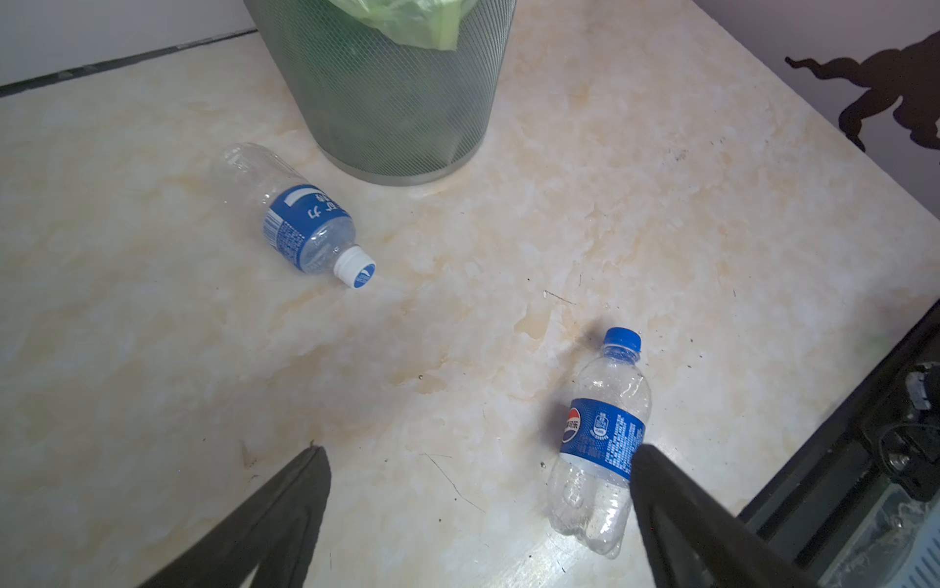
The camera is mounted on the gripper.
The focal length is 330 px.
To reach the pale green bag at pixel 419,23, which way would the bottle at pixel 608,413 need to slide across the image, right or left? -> left
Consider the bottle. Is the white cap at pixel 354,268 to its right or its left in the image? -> left
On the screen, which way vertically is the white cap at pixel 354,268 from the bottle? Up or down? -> up
